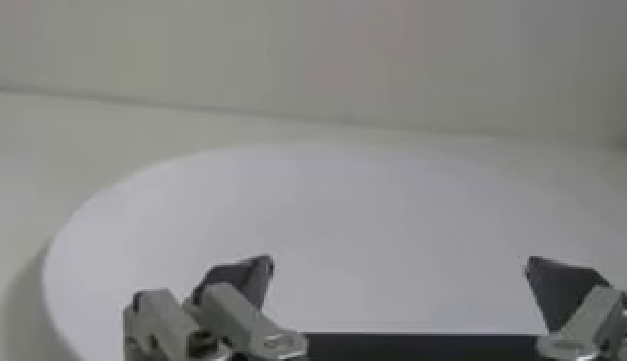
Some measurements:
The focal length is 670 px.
Operator: Estimate the distance between the camera and the plate at pixel [384, 234]. (in cm)
Robot: The camera is 43.6 cm from the plate at pixel [384, 234].
Operator: How far away from the viewer does pixel [574, 138] sit? (in cm)
Robot: Roughly 65.0 cm.
Operator: Seen from the camera, which is farther off, pixel [544, 39] or pixel [19, 241]?
Robot: Pixel [544, 39] is deeper.
Operator: Tell me the distance from the viewpoint to pixel [35, 52]. (in cm)
Robot: The camera is 64.7 cm from pixel [35, 52].
Operator: Which is nearest the camera out of pixel [402, 74] and pixel [212, 208]?
Robot: Pretty sure it's pixel [212, 208].
Operator: If I'm looking through this camera, how far away is pixel [341, 56]? (in cm)
Robot: About 62.9 cm.
Operator: In three-dimensional space, how far apart are the plate at pixel [384, 234] and pixel [19, 241]? (in cm)
Robot: 21.7 cm or so.
